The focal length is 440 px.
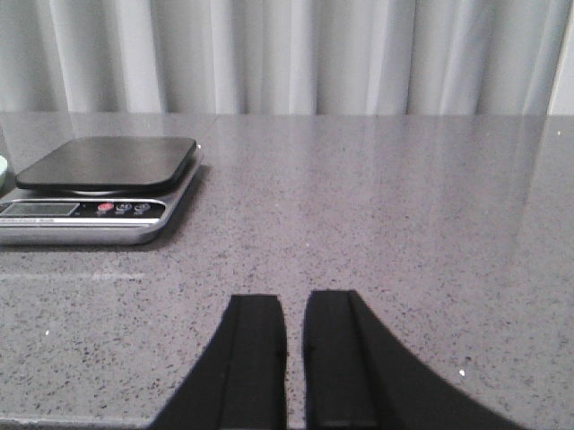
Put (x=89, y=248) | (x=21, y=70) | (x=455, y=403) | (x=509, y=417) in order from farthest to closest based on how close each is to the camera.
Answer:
1. (x=21, y=70)
2. (x=89, y=248)
3. (x=509, y=417)
4. (x=455, y=403)

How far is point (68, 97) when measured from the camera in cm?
78.4

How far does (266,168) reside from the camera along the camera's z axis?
0.511 m

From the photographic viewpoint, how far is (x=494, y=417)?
65 millimetres

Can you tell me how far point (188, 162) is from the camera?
454 mm

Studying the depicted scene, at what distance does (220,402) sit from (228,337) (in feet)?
0.066

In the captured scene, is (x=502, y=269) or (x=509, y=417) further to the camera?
(x=502, y=269)

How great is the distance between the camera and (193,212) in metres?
0.399

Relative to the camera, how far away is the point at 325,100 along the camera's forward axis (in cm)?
78.3

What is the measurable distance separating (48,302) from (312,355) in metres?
0.248

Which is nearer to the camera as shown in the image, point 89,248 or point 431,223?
point 89,248

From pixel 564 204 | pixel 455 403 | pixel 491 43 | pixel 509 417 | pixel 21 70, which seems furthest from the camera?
pixel 21 70

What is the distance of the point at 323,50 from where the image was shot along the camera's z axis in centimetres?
74.9

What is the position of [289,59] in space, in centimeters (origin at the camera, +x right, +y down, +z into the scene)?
(0.9, -24.5, 74.7)

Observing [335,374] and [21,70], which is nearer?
[335,374]

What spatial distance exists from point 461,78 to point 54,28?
680 millimetres

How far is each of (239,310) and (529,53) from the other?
0.792m

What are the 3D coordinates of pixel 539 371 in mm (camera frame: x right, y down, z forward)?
(129, 84, 224)

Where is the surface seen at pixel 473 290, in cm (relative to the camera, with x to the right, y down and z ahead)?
(12.2, 5.6, 28.8)

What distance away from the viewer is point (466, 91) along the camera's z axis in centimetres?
75.4

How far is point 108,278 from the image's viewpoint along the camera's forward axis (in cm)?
30.3

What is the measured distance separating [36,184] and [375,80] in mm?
563

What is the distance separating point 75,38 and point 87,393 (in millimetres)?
695
